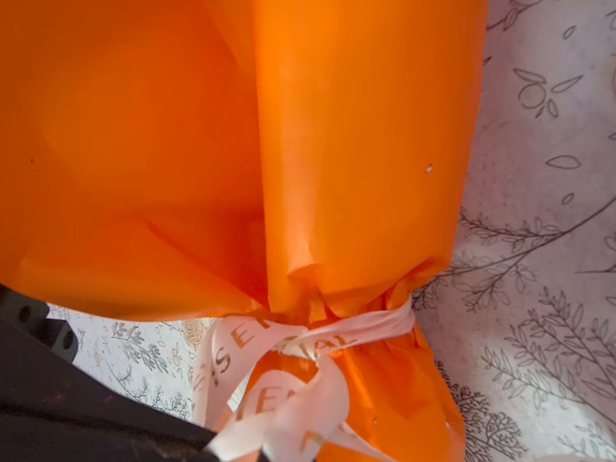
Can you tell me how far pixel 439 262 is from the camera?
0.412 ft

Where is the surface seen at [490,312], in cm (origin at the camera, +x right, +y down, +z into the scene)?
(6.9, 2.9, 14.8)

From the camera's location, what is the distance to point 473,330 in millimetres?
153

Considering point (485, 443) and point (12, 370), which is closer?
point (12, 370)

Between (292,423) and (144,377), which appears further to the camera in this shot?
(144,377)

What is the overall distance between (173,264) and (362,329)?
7.1cm

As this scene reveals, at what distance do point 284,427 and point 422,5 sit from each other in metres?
0.10

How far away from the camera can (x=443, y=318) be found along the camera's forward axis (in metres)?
0.16

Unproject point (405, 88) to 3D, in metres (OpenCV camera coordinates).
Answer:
(0.025, -0.035, 0.102)

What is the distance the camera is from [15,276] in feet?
0.35

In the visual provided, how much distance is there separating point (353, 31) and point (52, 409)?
11.8 cm

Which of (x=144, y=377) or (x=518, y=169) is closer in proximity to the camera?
(x=518, y=169)

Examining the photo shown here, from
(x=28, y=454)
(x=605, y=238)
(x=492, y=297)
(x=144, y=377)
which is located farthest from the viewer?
(x=144, y=377)

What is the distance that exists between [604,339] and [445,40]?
10.3cm

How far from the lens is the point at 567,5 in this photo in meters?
0.13

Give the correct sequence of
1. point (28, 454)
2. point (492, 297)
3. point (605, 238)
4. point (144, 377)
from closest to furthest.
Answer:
point (28, 454)
point (605, 238)
point (492, 297)
point (144, 377)

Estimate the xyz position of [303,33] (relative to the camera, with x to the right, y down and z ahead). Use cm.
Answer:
(-0.2, -4.6, 9.6)

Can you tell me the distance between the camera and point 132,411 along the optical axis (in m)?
0.10

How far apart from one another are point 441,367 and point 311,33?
0.13 m

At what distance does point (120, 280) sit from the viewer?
12.0cm

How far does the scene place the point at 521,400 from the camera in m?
0.14

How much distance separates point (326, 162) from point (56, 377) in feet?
0.30

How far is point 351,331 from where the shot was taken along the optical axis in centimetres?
13.5
